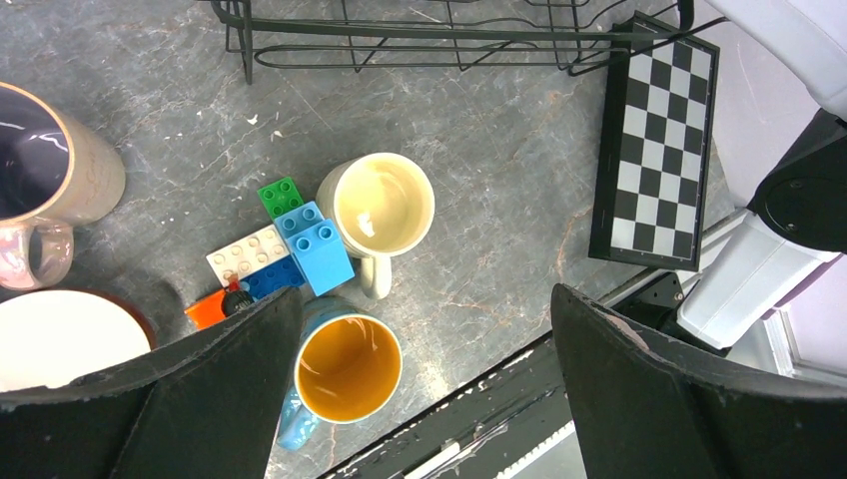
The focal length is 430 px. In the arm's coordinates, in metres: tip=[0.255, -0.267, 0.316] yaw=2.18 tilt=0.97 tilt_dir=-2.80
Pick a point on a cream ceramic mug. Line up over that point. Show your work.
Cream ceramic mug: at (375, 192)
Going straight down, the gripper lands at: (340, 274)
Gap right in the image ≈ 0.057 m
Gap up in the image ≈ 0.080 m
Image right, in the arm's axes = (cos(yaw), sin(yaw)) = (cos(2.18), sin(2.18)) = (-0.572, 0.820)
Image up, in the arm's axes = (-sin(yaw), cos(yaw)) = (-0.820, -0.572)
Move = gap right × image right + gap up × image up = 0.057 × (-0.572, 0.820) + 0.080 × (-0.820, -0.572) = (-0.098, 0.001) m
Goal = tip + move = (0.255, -0.267) + (-0.098, 0.001) = (0.157, -0.266) m
Distance to move = √((-0.098)² + 0.001²) = 0.098 m
Already lined up (within 0.02 m)? 0.098 ≥ 0.02, so no
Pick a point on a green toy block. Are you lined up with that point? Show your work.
Green toy block: at (281, 199)
Going straight down, the gripper lands at: (340, 274)
Gap right in the image ≈ -0.037 m
Gap up in the image ≈ 0.065 m
Image right, in the arm's axes = (cos(yaw), sin(yaw)) = (cos(2.18), sin(2.18)) = (-0.572, 0.820)
Image up, in the arm's axes = (-sin(yaw), cos(yaw)) = (-0.820, -0.572)
Move = gap right × image right + gap up × image up = -0.037 × (-0.572, 0.820) + 0.065 × (-0.820, -0.572) = (-0.032, -0.068) m
Goal = tip + move = (0.255, -0.267) + (-0.032, -0.068) = (0.223, -0.335) m
Distance to move = √((-0.032)² + (-0.068)²) = 0.075 m
Lined up (within 0.02 m)? 0.075 ≥ 0.02, so no
